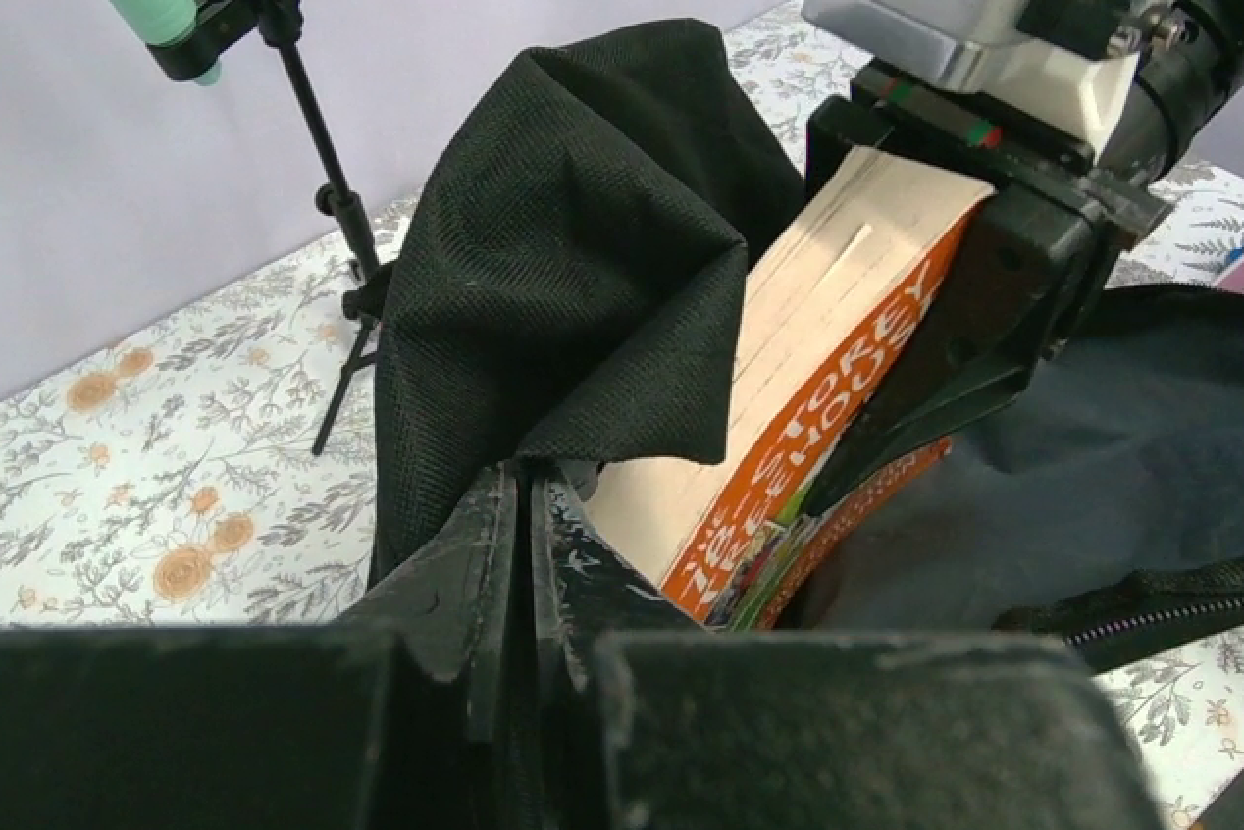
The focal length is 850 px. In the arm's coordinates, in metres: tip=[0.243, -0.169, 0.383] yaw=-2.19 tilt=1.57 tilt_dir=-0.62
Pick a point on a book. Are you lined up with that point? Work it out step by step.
Book: at (693, 520)
Spot straight below the gripper: (527, 484)
Error right in the image ~ 0.032 m
Error up in the image ~ 0.014 m (as if seen from straight overhead; perspective puts the point's pixel below the landing spot)
Image right, in the arm's axes = (cos(yaw), sin(yaw)) = (cos(-2.19), sin(-2.19)) = (-0.580, -0.814)
Image up, in the arm's axes = (-sin(yaw), cos(yaw)) = (0.814, -0.580)
Move = error right * image right + error up * image up = 0.032 * (-0.580, -0.814) + 0.014 * (0.814, -0.580) = (-0.007, -0.034) m
Goal = tip + move = (0.243, -0.169) + (-0.007, -0.034) = (0.236, -0.203) m
Length of the move = sqrt((-0.007)**2 + (-0.034)**2) = 0.035 m
Lined up (within 0.02 m)? 0.035 >= 0.02, so no
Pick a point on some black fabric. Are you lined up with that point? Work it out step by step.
Black fabric: at (613, 187)
Spot straight below the gripper: (527, 484)
Error right in the image ~ 0.018 m
Error up in the image ~ 0.037 m
Image right, in the arm's axes = (cos(yaw), sin(yaw)) = (cos(-2.19), sin(-2.19)) = (-0.580, -0.814)
Image up, in the arm's axes = (-sin(yaw), cos(yaw)) = (0.814, -0.580)
Move = error right * image right + error up * image up = 0.018 * (-0.580, -0.814) + 0.037 * (0.814, -0.580) = (0.020, -0.036) m
Goal = tip + move = (0.243, -0.169) + (0.020, -0.036) = (0.263, -0.205) m
Length of the move = sqrt(0.020**2 + (-0.036)**2) = 0.041 m
Lined up (within 0.02 m)? 0.041 >= 0.02, so no
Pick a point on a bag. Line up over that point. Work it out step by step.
Bag: at (538, 281)
Spot straight below the gripper: (527, 484)
Error right in the image ~ 0.004 m
Error up in the image ~ 0.025 m
Image right, in the arm's axes = (cos(yaw), sin(yaw)) = (cos(-2.19), sin(-2.19)) = (-0.580, -0.814)
Image up, in the arm's axes = (-sin(yaw), cos(yaw)) = (0.814, -0.580)
Move = error right * image right + error up * image up = 0.004 * (-0.580, -0.814) + 0.025 * (0.814, -0.580) = (0.018, -0.018) m
Goal = tip + move = (0.243, -0.169) + (0.018, -0.018) = (0.261, -0.187) m
Length of the move = sqrt(0.018**2 + (-0.018)**2) = 0.025 m
Lined up before moving (within 0.02 m)? 0.025 >= 0.02, so no
